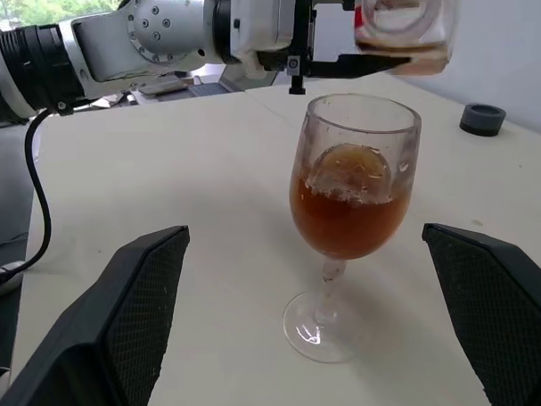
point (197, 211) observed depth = 38 cm.
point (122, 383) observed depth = 6 cm.
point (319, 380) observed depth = 23 cm.
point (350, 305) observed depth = 28 cm.
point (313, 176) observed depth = 20 cm.
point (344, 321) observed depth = 27 cm.
